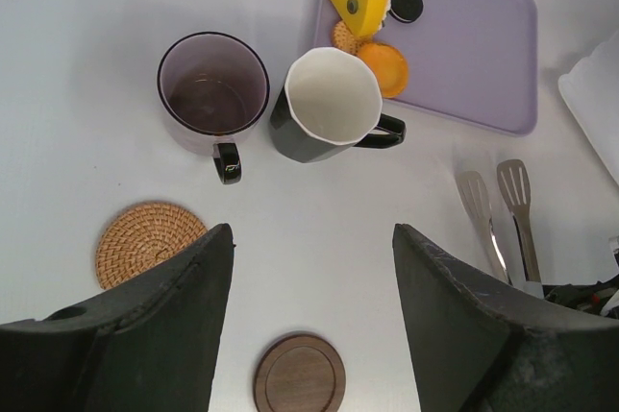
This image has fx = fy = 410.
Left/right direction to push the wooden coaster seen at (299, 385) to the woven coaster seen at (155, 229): left.
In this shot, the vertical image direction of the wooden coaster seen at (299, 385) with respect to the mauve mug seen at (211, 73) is down.
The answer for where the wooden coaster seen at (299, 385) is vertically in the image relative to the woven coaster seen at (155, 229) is down.
